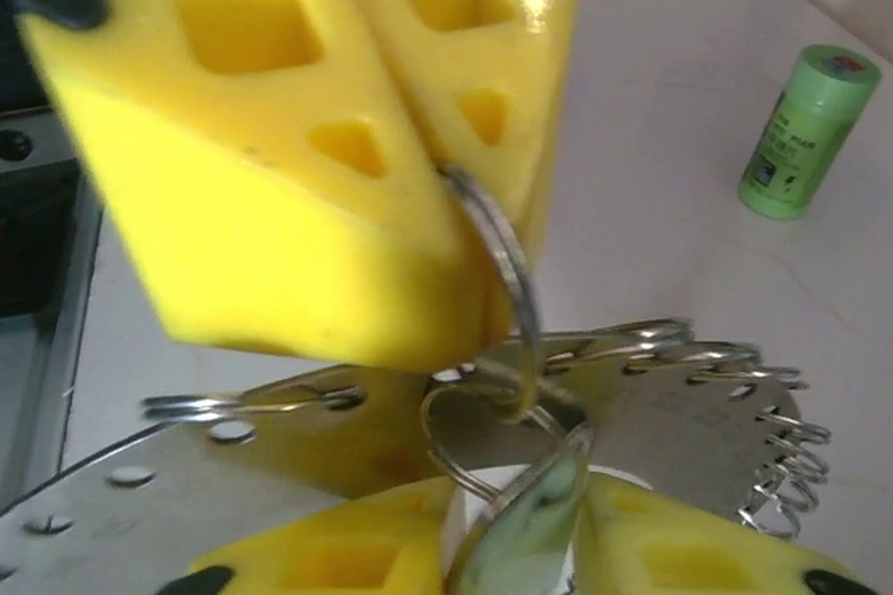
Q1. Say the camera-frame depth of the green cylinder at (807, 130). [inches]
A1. 15 inches

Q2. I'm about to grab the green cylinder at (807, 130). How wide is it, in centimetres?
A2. 5 centimetres

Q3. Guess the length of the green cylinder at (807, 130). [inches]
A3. 4 inches

